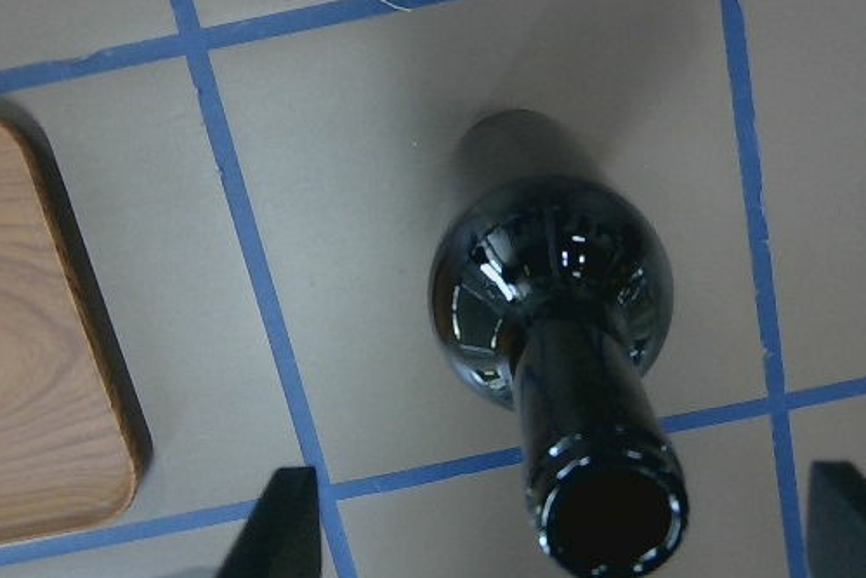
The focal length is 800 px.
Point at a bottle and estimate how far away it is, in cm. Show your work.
Location: (551, 280)
Edge pixels: (446, 355), (663, 338)
Apparent size = √((663 − 446)² + (355 − 338)²) = 218 px
Real size ≈ 6.2 cm
Distance = focal length × real size ÷ apparent size = 800 × 6.2 ÷ 218 = 22.8 cm
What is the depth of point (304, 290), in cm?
39.5
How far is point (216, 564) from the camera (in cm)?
43.3
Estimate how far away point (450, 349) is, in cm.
23.3
